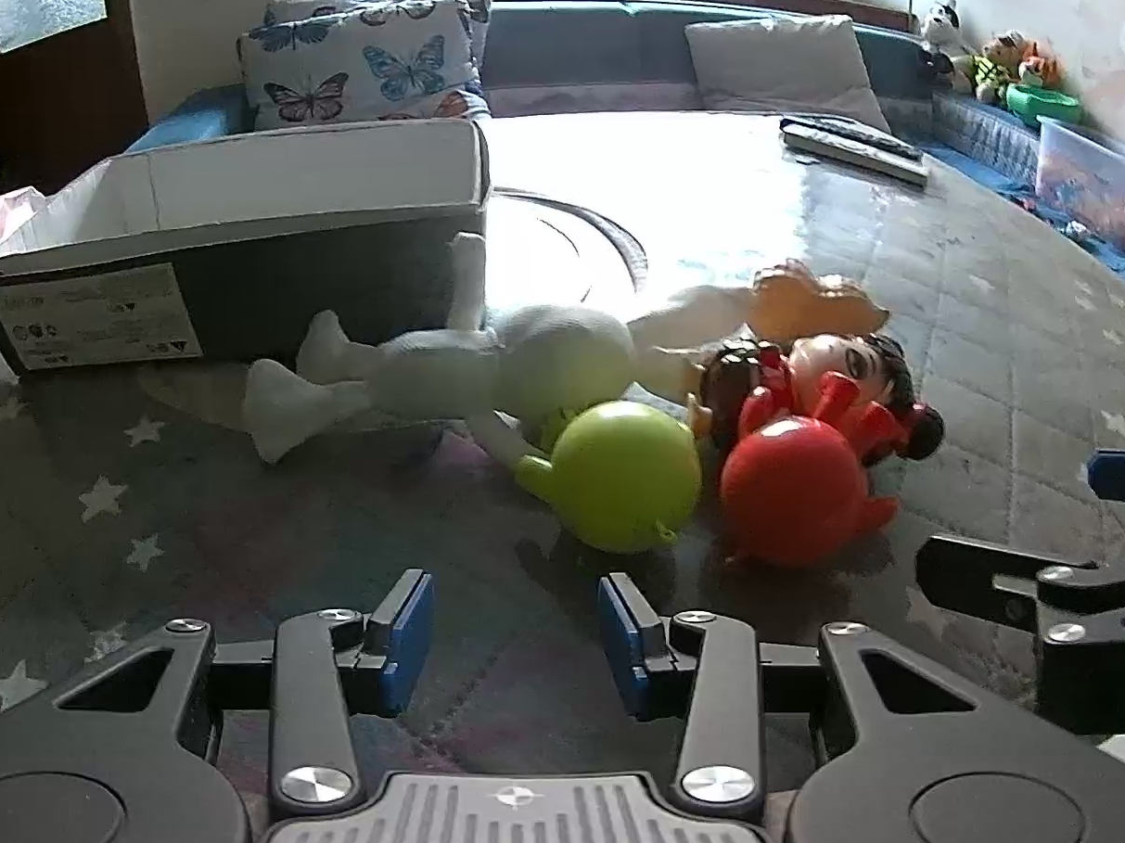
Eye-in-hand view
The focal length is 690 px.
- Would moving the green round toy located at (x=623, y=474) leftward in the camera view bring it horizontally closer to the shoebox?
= yes
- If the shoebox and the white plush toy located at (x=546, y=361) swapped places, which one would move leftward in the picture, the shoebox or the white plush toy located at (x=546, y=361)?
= the white plush toy
